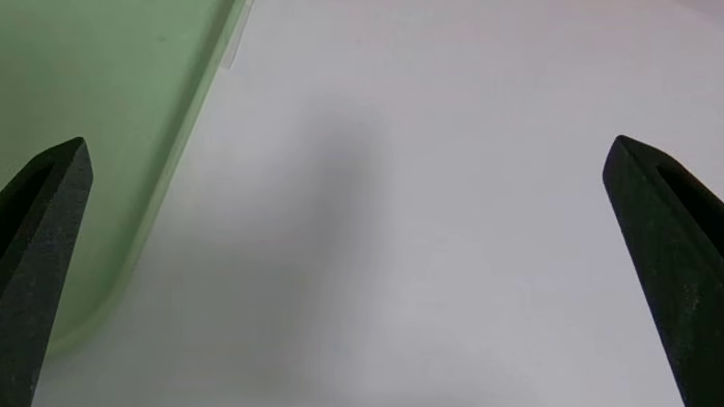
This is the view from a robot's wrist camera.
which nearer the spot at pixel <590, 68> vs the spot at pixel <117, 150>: the spot at pixel <117, 150>
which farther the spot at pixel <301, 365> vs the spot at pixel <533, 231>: the spot at pixel <533, 231>
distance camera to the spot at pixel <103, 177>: 18.5 cm
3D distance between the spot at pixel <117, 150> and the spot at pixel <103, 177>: 0.9 cm
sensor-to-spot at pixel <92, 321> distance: 17.5 cm
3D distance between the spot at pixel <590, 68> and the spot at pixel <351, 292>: 13.5 cm
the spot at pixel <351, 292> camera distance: 20.7 cm
